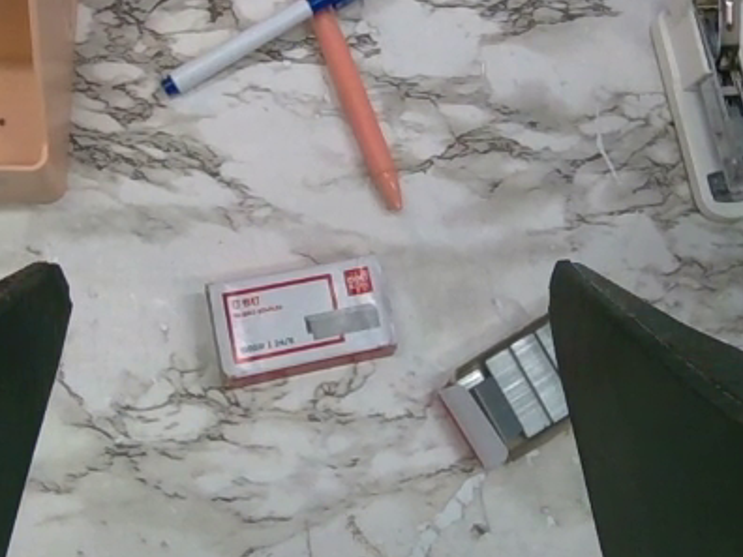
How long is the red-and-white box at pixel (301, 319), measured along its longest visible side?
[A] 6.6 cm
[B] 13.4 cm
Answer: [A] 6.6 cm
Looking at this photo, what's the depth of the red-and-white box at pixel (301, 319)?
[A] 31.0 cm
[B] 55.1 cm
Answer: [A] 31.0 cm
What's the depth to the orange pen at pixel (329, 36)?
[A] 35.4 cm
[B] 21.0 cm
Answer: [A] 35.4 cm
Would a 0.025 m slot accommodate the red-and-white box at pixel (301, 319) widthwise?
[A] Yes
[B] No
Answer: [B] No
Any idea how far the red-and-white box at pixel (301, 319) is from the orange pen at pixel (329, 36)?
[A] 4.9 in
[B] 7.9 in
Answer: [A] 4.9 in
